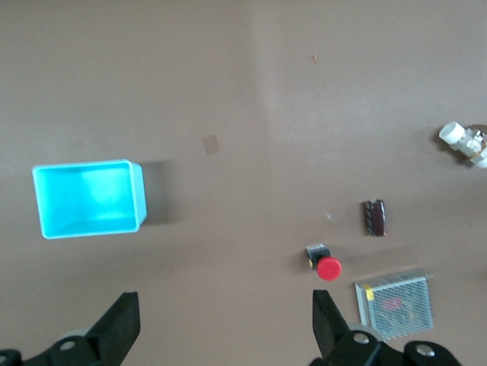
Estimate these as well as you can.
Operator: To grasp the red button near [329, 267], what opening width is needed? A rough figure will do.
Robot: about 4 cm
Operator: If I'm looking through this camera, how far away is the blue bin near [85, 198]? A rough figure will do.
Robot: about 51 cm
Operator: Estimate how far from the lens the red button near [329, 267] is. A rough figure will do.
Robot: about 46 cm
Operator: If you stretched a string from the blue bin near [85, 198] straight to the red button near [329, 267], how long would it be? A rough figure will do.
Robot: about 43 cm
